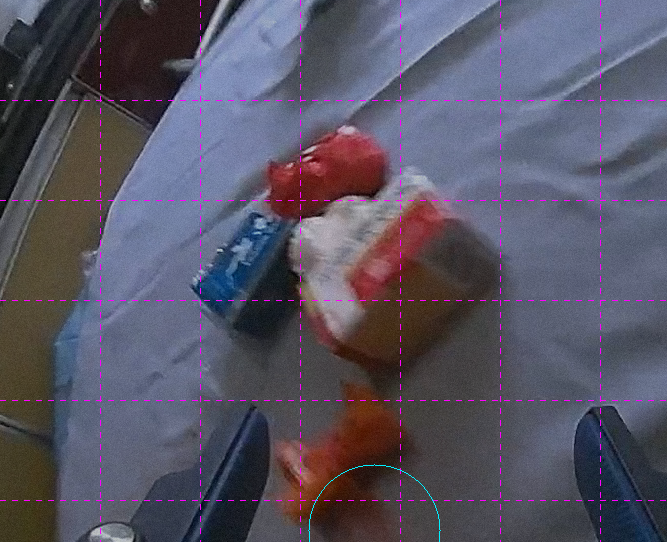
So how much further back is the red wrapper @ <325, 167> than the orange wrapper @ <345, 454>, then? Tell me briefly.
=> 7.8 cm.
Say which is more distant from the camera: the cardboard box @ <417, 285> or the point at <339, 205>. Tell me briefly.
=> I'd go with the point at <339, 205>.
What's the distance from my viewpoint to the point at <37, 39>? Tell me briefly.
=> About 92.8 cm from the camera.
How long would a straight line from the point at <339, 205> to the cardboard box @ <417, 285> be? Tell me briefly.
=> It's about 9.2 cm.
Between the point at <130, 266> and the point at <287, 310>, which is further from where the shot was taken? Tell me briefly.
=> The point at <130, 266> is the farther one.
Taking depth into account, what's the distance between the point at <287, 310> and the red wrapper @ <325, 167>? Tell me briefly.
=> It's about 9.3 cm.
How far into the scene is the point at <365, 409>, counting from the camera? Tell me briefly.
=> Roughly 28.5 cm.
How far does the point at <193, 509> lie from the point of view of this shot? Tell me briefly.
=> 9.1 cm or so.
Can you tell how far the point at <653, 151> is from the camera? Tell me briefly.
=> Looks like 24.2 cm.
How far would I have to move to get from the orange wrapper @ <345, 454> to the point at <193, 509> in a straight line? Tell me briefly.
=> About 19.6 cm.
